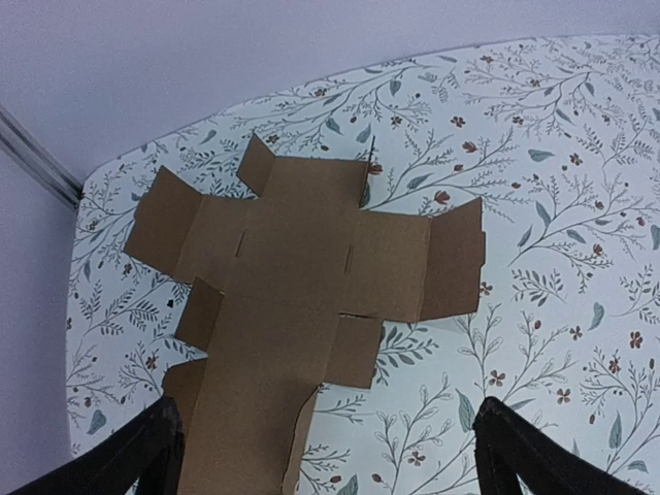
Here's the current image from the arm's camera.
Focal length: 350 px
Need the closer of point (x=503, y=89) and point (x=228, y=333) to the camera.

Point (x=228, y=333) is nearer.

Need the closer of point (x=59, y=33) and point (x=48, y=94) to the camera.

Point (x=59, y=33) is nearer.

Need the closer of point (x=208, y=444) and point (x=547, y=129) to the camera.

Point (x=208, y=444) is nearer.

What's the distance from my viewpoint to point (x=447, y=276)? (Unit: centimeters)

That's 26.1 centimeters.

